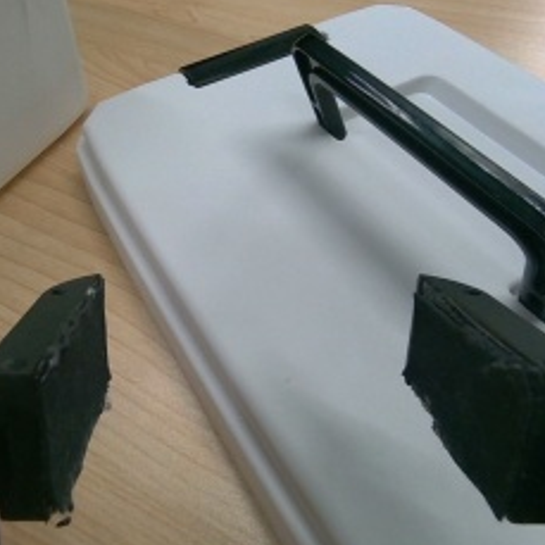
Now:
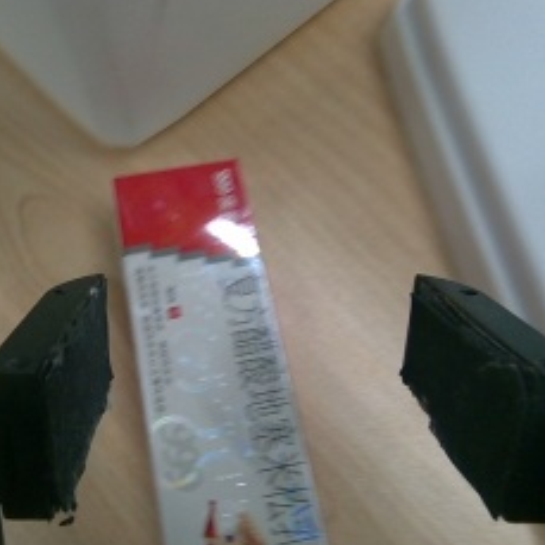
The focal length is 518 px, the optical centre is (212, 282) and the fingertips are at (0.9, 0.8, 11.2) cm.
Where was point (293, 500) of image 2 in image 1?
out of view
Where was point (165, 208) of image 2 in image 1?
out of view
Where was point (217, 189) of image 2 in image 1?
out of view
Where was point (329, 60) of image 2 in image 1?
[39, 202]
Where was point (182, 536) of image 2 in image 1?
out of view
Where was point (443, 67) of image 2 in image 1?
[108, 179]
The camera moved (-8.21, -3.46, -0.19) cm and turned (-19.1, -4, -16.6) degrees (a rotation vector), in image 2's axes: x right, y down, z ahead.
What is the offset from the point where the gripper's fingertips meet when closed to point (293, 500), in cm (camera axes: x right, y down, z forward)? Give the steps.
Match in image 1: out of view, so can't triangulate
Depth ≈ 13.1 cm
Right of the camera = (x - centre x) · depth / focal length = (293 - 212) · 13.1 / 518 = 2.0 cm
Down from the camera = (y - centre y) · depth / focal length = (500 - 282) · 13.1 / 518 = 5.5 cm
From the fingertips = (right, down, depth) - fingertips = (2.0, 5.5, 13.1) - (0.9, 0.8, 11.2) = (1.1, 4.7, 1.9) cm
Is that point where the fingertips would close? no
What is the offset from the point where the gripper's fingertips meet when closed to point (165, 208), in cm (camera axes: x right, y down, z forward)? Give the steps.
Match in image 1: out of view, so can't triangulate
Depth ≈ 15.6 cm
Right of the camera = (x - centre x) · depth / focal length = (165 - 212) · 15.6 / 518 = -1.4 cm
Down from the camera = (y - centre y) · depth / focal length = (208 - 282) · 15.6 / 518 = -2.2 cm
From the fingertips = (right, down, depth) - fingertips = (-1.4, -2.2, 15.6) - (0.9, 0.8, 11.2) = (-2.3, -3.0, 4.4) cm
Is that point where the fingertips would close? no
